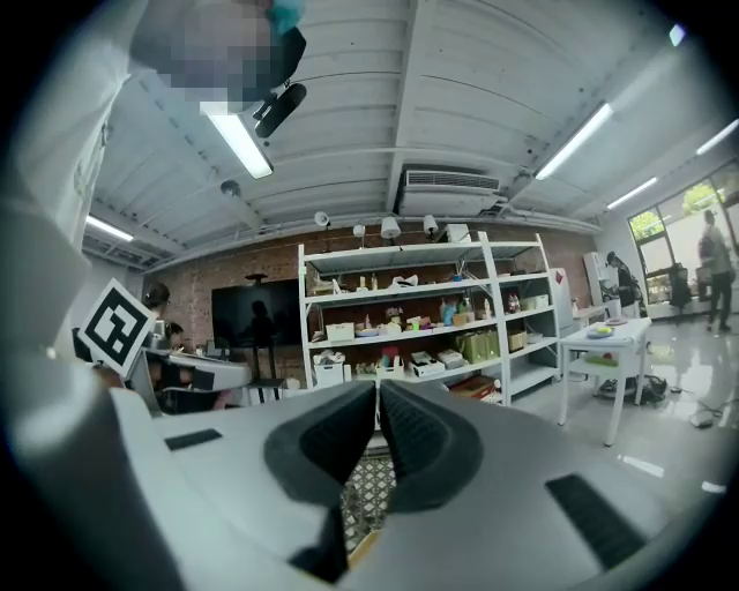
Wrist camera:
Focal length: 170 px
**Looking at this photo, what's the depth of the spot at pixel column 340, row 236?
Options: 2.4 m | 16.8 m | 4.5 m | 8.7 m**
2.4 m

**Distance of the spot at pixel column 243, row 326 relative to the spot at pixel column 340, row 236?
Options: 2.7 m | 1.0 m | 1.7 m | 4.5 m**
1.7 m

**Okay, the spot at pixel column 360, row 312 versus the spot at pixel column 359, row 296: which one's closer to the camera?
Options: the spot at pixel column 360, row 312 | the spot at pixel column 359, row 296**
the spot at pixel column 359, row 296

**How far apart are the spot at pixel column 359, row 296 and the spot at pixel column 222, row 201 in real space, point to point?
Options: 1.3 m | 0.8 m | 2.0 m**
2.0 m

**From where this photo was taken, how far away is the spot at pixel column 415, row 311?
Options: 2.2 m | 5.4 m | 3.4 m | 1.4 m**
2.2 m

